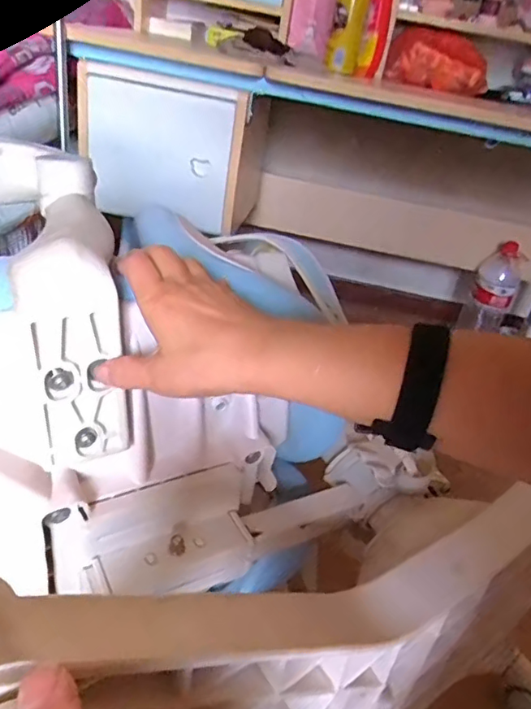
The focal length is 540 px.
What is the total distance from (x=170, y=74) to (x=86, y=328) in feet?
2.433

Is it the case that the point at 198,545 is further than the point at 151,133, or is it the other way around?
the point at 151,133

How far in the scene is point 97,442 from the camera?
0.387 meters

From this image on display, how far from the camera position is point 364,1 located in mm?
1053

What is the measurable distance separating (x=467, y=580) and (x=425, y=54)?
111.4 centimetres

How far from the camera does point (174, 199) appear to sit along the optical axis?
102.5cm

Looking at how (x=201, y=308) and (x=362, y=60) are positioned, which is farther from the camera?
(x=362, y=60)

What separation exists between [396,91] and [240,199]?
440 mm

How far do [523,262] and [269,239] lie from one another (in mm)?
1023

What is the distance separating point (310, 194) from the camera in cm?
151.0

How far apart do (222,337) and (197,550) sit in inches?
8.43

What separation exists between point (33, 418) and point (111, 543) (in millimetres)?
125

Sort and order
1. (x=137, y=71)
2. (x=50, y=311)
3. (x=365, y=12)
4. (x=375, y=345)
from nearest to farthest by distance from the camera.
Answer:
1. (x=375, y=345)
2. (x=50, y=311)
3. (x=137, y=71)
4. (x=365, y=12)

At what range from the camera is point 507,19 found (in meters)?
1.166

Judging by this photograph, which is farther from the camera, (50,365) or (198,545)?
(198,545)

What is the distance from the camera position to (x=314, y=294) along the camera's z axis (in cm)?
57.4

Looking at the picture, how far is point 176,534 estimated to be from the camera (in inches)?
17.50

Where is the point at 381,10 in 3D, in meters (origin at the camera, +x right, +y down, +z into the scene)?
(0.234, -0.694, 1.089)

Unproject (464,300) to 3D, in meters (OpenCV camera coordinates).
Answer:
(0.577, -0.156, 1.558)

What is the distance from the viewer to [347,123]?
4.300ft

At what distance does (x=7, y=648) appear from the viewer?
0.131 metres

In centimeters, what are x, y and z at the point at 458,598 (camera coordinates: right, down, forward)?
(13.5, 17.1, 37.7)

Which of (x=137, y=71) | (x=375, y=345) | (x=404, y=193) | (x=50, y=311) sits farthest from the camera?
(x=404, y=193)
